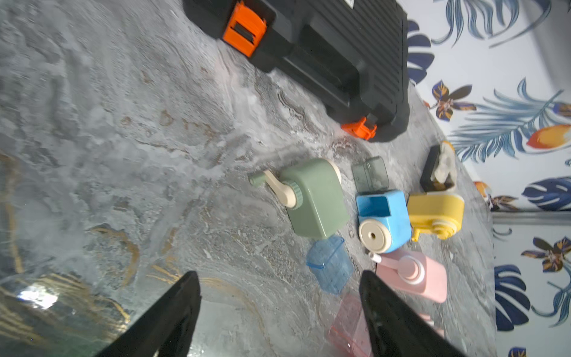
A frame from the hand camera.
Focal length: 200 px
**Question:** How far off is the point at [389, 34] from whoever took this picture?
[A] 34.8cm [B] 129.7cm [C] 67.2cm
**Answer:** [A]

**Question:** Estimate the camera's range to the point at [46, 16].
[A] 27.7cm [B] 16.2cm
**Answer:** [B]

**Question:** The point at [289, 312] and the point at [177, 330]: which is further from the camera?
[A] the point at [289, 312] [B] the point at [177, 330]
**Answer:** [A]

**Question:** What's the distance from my viewpoint to the point at [287, 23]?
[A] 67.6cm [B] 38.2cm [C] 21.6cm [D] 12.2cm
**Answer:** [C]

